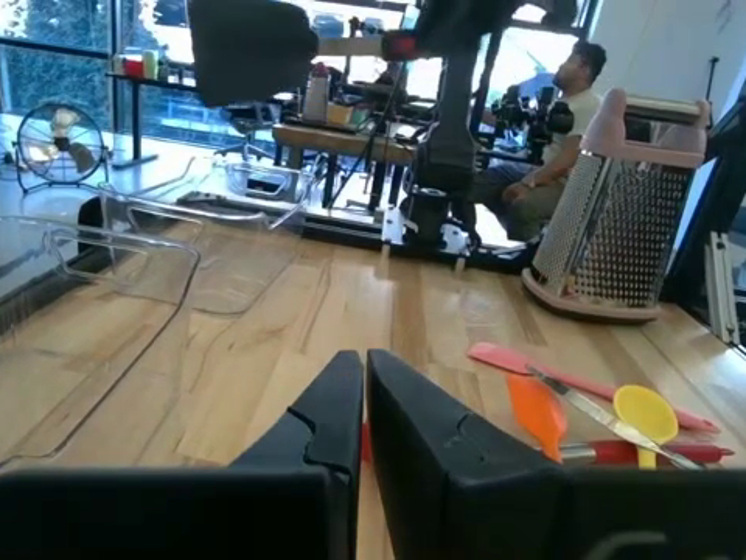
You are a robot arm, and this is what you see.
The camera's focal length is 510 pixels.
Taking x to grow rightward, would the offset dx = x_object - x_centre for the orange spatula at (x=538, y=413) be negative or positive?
positive
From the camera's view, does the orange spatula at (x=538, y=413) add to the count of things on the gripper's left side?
no
